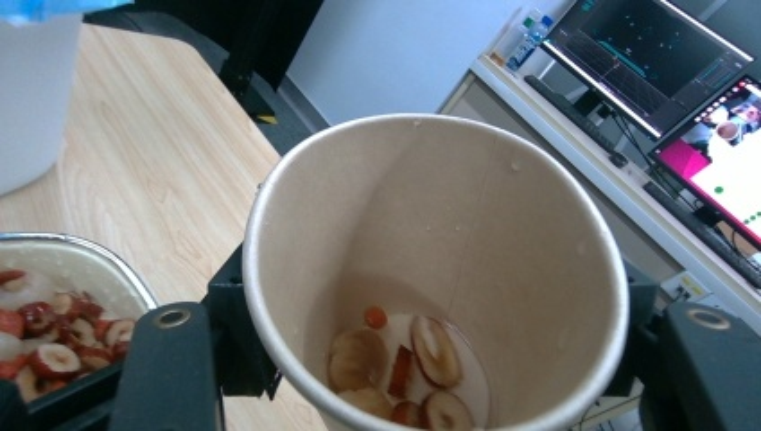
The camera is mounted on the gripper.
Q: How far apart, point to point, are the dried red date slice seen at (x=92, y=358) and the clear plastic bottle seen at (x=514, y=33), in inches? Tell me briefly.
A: The distance is about 58.1 in.
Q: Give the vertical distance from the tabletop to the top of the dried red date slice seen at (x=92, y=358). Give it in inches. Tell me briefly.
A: Its top is 5.0 in up.
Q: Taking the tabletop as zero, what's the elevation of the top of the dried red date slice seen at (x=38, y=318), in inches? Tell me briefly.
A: Its top is 5.1 in up.
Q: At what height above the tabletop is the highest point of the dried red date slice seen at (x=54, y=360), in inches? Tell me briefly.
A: Its top is 5.5 in up.
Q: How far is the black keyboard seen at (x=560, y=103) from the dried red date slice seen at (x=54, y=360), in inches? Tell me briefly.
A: They're about 65.0 in apart.
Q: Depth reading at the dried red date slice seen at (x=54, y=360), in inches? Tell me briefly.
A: The depth is 5.9 in.
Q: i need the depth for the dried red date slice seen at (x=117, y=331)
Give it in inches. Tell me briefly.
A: Estimated at 7.1 in.
